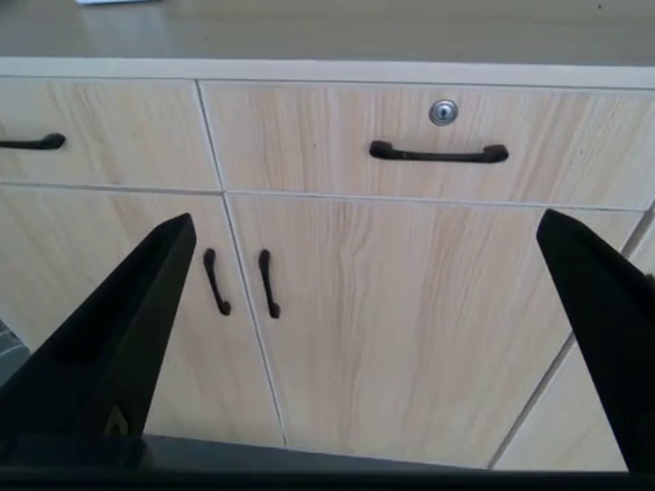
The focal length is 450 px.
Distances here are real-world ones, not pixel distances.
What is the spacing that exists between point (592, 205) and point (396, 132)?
0.214 m

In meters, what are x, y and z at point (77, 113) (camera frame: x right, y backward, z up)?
(-0.228, -0.412, 0.120)

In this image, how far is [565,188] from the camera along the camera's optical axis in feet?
1.407

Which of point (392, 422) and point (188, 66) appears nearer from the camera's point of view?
point (188, 66)

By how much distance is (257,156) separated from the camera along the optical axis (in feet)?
1.412

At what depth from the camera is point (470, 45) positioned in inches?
15.17

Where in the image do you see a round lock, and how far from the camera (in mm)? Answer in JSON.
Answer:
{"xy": [444, 112], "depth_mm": 383}

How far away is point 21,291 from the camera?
2.195 feet

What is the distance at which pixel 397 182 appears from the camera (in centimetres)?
43.9

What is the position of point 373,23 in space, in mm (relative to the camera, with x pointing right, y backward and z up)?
(44, -421, 209)

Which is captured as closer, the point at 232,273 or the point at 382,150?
the point at 382,150

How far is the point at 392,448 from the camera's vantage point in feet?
3.268

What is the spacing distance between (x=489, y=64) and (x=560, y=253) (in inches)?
11.87

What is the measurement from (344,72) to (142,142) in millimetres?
203

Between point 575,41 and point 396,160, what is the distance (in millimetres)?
187

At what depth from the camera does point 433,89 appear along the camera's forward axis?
36.9 cm

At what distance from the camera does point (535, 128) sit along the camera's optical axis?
390mm

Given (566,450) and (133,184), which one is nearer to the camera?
(133,184)
